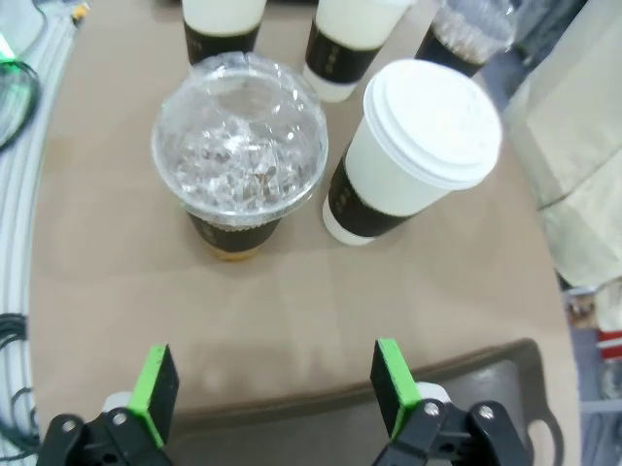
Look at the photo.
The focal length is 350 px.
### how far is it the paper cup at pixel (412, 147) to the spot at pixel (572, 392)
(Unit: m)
0.410

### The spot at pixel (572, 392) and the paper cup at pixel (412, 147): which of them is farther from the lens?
spot at pixel (572, 392)

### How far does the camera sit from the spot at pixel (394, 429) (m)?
0.096

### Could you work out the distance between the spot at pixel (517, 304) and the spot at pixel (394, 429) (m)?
0.334

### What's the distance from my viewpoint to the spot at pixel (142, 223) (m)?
0.289

